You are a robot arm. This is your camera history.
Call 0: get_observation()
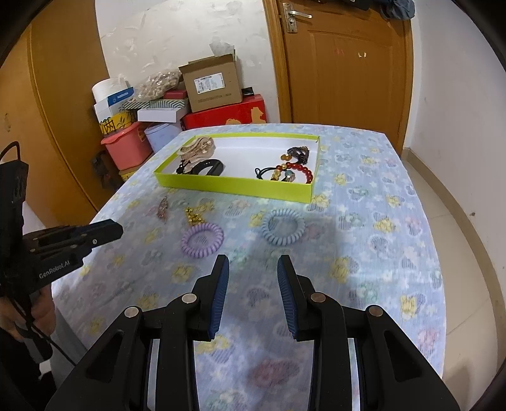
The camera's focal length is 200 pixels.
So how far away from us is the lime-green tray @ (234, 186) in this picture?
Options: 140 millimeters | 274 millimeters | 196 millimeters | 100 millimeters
274 millimeters

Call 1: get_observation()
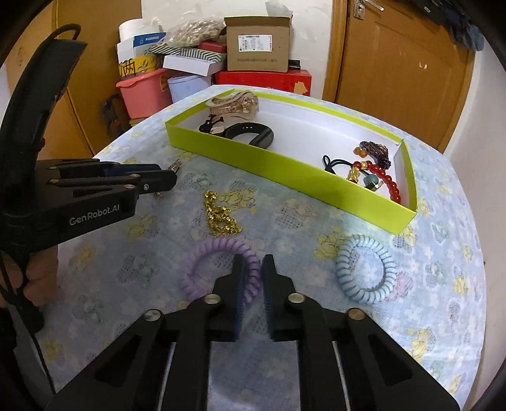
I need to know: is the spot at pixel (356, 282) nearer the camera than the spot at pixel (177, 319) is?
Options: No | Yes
No

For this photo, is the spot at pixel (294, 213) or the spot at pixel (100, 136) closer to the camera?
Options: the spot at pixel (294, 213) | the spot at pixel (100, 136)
the spot at pixel (294, 213)

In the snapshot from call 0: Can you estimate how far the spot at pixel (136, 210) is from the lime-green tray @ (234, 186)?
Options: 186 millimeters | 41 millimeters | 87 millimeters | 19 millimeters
186 millimeters

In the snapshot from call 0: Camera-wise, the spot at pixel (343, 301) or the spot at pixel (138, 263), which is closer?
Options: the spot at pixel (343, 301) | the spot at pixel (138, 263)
the spot at pixel (343, 301)

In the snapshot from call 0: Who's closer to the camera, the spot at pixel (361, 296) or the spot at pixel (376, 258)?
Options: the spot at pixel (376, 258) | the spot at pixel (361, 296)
the spot at pixel (361, 296)

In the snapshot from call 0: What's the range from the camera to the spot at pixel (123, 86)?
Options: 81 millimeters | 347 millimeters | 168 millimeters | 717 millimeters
717 millimeters

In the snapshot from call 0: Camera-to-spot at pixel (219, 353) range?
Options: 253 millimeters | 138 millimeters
138 millimeters

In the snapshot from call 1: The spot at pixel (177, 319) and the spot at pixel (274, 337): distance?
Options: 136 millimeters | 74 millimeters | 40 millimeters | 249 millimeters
40 millimeters

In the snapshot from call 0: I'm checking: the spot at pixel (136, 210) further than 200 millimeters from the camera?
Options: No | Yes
Yes

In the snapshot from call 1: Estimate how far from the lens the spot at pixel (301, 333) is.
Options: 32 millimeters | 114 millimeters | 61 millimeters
61 millimeters

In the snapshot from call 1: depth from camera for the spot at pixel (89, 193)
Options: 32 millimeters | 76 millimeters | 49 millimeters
76 millimeters

